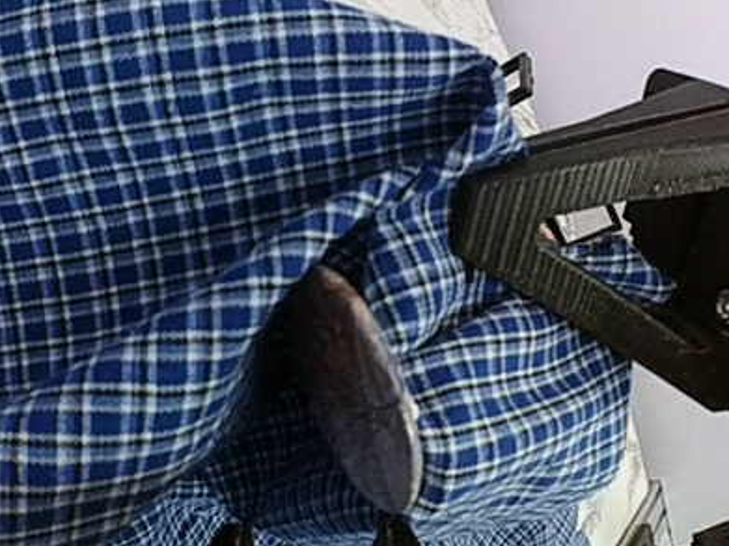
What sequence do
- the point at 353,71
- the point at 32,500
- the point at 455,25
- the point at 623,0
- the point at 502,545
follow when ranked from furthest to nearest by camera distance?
1. the point at 623,0
2. the point at 455,25
3. the point at 502,545
4. the point at 353,71
5. the point at 32,500

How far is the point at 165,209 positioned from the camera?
4.11 inches

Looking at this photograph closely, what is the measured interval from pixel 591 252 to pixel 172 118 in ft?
0.273

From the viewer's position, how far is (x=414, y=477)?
0.088 m

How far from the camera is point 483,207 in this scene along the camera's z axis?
0.106 metres

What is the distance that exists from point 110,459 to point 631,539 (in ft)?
2.101

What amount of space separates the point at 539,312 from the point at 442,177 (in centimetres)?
3.4

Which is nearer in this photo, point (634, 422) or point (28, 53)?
point (28, 53)

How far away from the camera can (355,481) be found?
100 mm

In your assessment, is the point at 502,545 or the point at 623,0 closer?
the point at 502,545

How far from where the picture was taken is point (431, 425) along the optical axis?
3.79 inches

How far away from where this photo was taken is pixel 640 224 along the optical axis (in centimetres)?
14.2

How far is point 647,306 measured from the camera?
12.7 centimetres

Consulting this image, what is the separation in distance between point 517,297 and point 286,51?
6.1 cm

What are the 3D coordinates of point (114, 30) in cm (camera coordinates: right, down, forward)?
(-3.9, -3.8, 8.8)

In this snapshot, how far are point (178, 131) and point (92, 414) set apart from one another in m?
0.047

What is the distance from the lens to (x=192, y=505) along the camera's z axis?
0.690 ft

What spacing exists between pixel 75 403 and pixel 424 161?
66 mm

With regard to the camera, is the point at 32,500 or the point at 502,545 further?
the point at 502,545

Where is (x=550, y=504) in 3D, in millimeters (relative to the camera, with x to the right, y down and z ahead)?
(40, 49, 124)

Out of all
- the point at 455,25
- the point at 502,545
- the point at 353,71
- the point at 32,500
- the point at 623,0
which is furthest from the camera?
the point at 623,0

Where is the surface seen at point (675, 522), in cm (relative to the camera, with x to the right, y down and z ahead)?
(40.5, 32.6, 70.9)

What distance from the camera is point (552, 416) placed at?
0.111 meters
